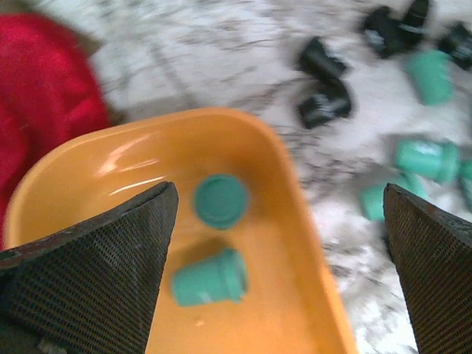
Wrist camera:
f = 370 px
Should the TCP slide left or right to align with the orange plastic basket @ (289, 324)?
Easy: right.

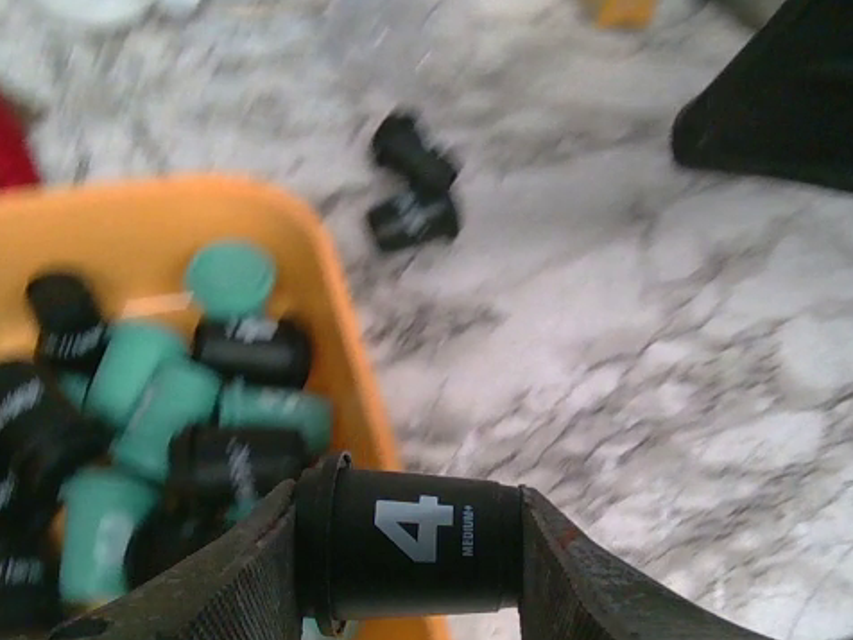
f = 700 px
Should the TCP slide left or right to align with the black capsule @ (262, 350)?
Easy: left.

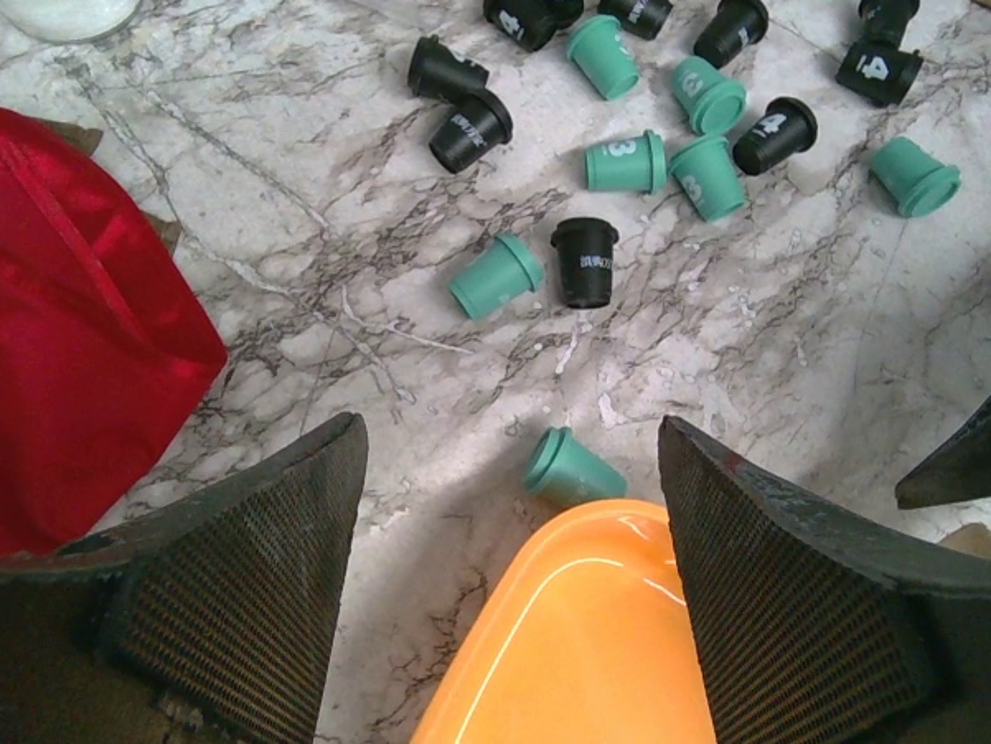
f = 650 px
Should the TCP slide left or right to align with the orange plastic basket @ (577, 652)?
Easy: right.

